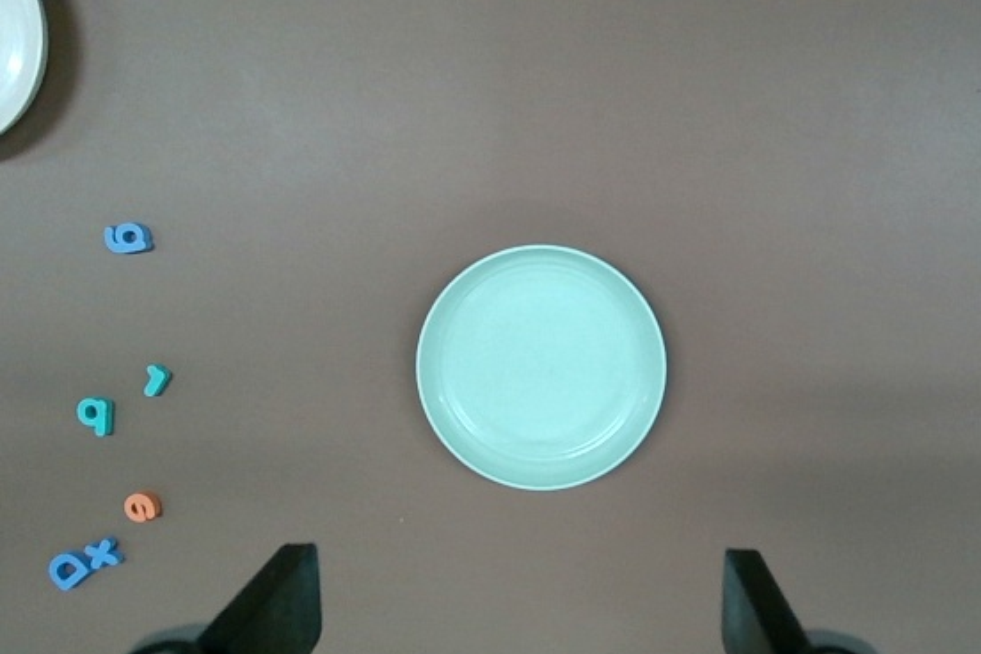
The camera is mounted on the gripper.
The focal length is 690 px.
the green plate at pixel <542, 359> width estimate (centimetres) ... 19.9
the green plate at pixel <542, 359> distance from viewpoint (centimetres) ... 56.8
